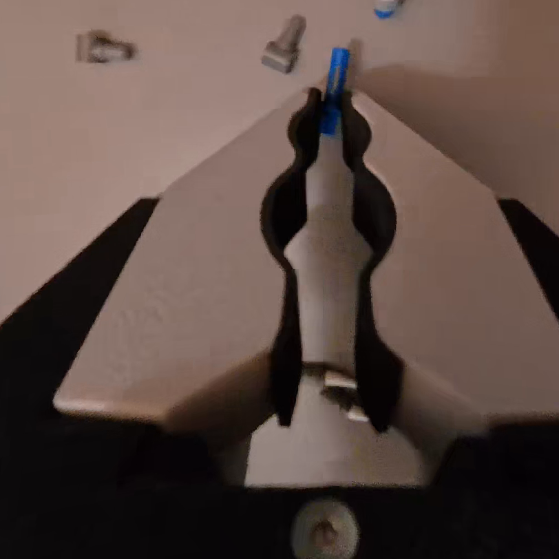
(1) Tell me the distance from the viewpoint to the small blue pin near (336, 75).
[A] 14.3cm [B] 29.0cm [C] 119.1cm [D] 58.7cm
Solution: A
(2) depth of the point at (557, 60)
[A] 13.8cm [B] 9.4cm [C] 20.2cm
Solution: A
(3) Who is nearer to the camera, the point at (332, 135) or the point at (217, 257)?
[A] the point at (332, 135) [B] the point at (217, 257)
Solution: B
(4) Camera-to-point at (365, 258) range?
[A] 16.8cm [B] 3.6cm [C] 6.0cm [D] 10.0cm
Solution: A
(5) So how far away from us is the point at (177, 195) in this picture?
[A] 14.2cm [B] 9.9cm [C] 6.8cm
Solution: B
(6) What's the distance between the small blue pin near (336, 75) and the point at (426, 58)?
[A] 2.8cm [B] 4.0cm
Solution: A
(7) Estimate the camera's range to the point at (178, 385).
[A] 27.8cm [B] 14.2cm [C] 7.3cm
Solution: C
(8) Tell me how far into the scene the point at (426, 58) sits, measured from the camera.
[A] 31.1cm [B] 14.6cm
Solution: B
